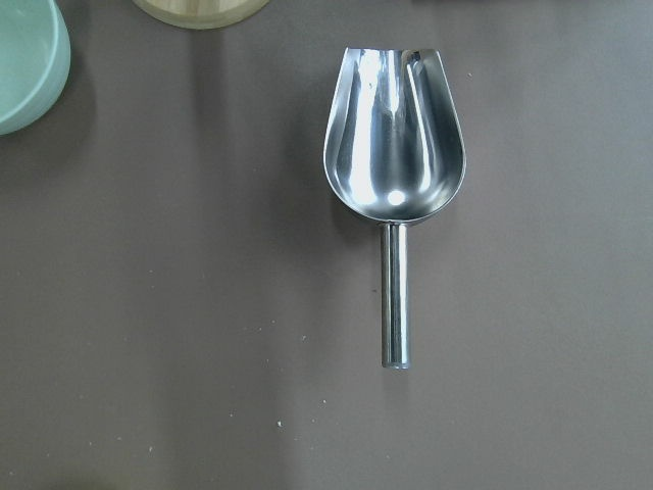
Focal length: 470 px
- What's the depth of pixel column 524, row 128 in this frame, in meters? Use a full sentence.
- Looking through the camera, pixel column 524, row 128 is about 0.365 metres away.
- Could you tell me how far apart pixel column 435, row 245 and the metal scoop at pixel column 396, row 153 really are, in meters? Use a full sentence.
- Pixel column 435, row 245 and the metal scoop at pixel column 396, row 153 are 0.076 metres apart.
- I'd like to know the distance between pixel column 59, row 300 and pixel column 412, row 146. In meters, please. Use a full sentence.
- The direct distance between pixel column 59, row 300 and pixel column 412, row 146 works out to 0.289 metres.
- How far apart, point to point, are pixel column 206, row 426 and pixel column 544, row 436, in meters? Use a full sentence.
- In the real scene, pixel column 206, row 426 and pixel column 544, row 436 are separated by 0.250 metres, point to point.
